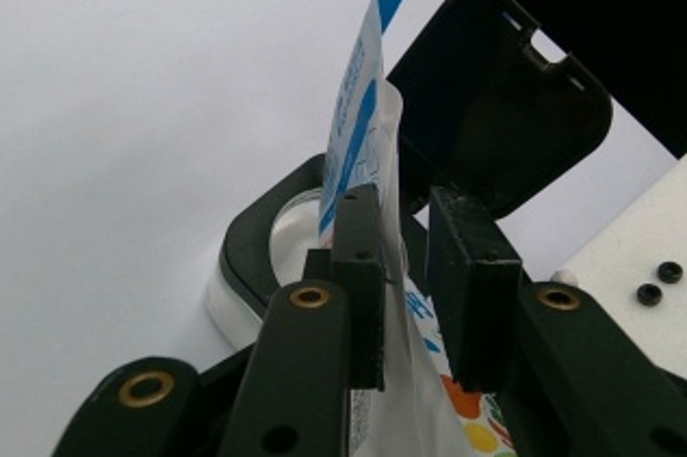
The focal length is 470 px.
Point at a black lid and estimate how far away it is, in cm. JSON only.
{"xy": [506, 111], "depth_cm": 16.9}
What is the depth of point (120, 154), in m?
0.248
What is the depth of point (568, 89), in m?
0.156
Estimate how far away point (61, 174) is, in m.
0.233
